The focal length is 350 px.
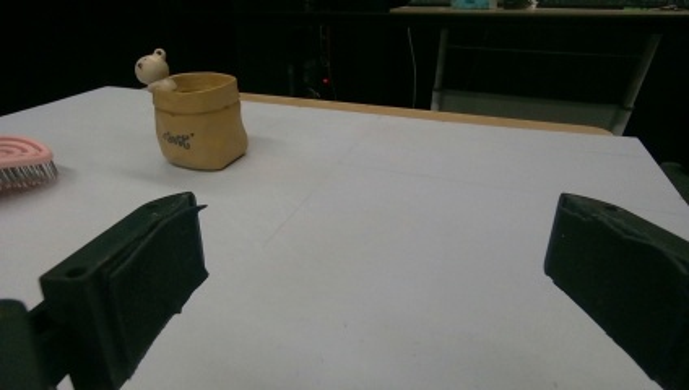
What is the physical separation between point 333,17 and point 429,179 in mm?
991

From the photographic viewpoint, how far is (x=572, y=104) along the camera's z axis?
151.6 centimetres

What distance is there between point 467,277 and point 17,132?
1.772ft

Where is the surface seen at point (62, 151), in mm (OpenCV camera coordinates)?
(-307, -47, 383)

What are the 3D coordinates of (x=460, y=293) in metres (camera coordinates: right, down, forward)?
(0.067, 0.057, 0.202)

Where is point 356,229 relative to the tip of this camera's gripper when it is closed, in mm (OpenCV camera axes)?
(0, 19, 143)

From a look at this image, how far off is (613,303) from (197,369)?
0.167 meters

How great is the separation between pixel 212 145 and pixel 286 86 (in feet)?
5.091

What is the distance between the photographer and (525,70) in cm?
154.7

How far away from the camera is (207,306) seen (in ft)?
0.648

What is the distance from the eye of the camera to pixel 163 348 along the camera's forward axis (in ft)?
0.574

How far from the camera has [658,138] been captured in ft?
4.624

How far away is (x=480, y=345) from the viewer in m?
0.173

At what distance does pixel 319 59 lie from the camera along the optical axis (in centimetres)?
208.7

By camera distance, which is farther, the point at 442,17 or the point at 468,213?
the point at 442,17

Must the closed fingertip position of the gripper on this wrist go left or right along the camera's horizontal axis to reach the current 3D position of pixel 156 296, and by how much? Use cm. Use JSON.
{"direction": "left", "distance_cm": 4.7}

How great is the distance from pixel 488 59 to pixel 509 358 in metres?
1.672

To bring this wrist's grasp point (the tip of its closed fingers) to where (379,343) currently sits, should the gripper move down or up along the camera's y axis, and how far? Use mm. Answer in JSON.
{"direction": "down", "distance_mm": 68}

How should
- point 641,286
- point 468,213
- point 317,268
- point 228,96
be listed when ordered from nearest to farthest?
point 641,286 → point 317,268 → point 468,213 → point 228,96

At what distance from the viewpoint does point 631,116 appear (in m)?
1.410

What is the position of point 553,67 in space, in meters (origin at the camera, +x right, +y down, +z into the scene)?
(0.895, -0.544, 1.499)

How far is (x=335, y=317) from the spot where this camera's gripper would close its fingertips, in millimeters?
98

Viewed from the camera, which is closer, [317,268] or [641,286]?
[641,286]

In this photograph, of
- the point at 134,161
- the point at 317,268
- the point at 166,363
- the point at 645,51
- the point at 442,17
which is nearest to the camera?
the point at 166,363

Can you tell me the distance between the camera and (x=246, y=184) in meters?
0.316

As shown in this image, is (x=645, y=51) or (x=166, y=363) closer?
(x=166, y=363)

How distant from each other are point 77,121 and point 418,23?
0.936m
